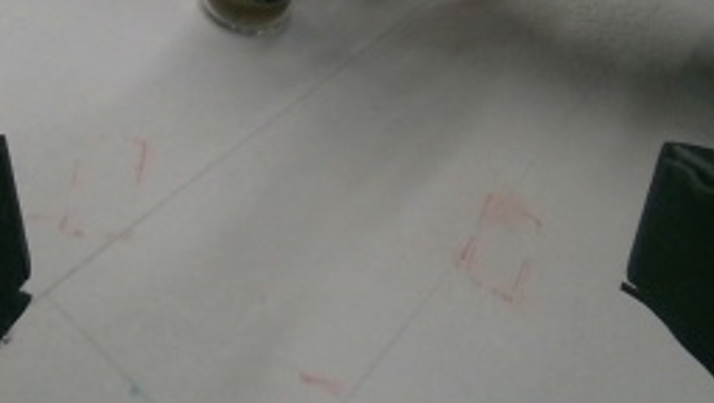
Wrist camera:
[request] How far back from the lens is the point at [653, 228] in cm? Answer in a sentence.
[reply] The estimated depth of the point at [653, 228] from the camera is 8.8 cm.
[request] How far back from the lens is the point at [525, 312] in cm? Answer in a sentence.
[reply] The estimated depth of the point at [525, 312] from the camera is 23.2 cm.
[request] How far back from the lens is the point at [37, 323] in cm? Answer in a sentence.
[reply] The estimated depth of the point at [37, 323] from the camera is 17.5 cm.
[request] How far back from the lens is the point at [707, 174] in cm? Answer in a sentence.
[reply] The estimated depth of the point at [707, 174] from the camera is 8.0 cm.
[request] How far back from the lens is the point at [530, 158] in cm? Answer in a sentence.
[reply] The estimated depth of the point at [530, 158] from the camera is 28.0 cm.
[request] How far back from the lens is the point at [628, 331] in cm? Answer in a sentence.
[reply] The estimated depth of the point at [628, 331] from the camera is 24.2 cm.
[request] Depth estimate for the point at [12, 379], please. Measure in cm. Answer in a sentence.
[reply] In camera coordinates, the point at [12, 379] has a depth of 16.4 cm.
